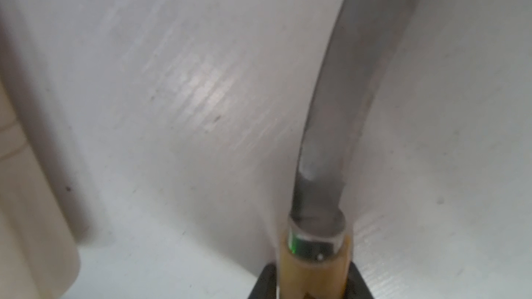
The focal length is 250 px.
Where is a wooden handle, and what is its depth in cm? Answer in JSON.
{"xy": [313, 282], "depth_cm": 7.2}
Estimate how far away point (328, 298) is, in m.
0.074
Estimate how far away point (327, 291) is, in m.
0.073
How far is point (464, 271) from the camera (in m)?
0.096
